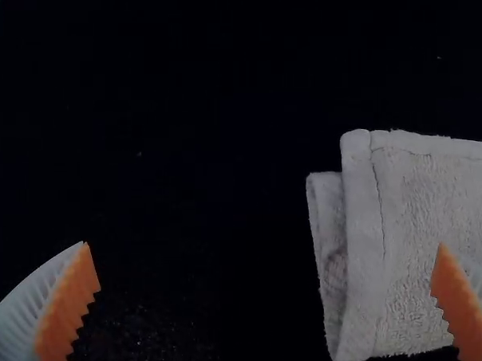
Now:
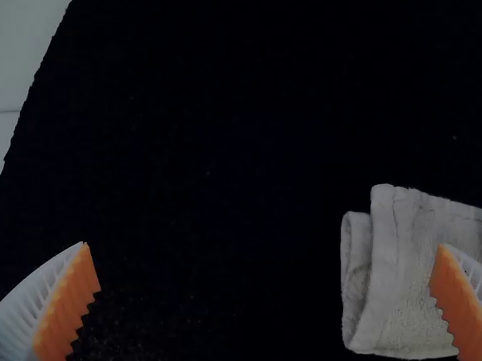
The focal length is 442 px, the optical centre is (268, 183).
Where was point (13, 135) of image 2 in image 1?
out of view
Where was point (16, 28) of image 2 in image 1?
out of view
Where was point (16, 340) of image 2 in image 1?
on the gripper
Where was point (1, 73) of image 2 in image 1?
out of view
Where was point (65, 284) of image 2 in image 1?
on the gripper
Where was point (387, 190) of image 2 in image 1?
[361, 137]
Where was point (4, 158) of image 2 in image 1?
out of view
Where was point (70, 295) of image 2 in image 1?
on the gripper
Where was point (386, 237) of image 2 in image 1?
[363, 204]
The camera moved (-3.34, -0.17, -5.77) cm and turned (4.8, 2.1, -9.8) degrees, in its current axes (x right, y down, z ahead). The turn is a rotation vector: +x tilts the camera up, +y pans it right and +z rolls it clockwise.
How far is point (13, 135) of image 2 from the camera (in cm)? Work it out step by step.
Same point in image 1: out of view, so can't triangulate
Depth by eye ≈ 28.2 cm
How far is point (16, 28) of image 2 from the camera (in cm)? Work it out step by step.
Same point in image 1: out of view, so can't triangulate
Depth by eye ≈ 33.4 cm
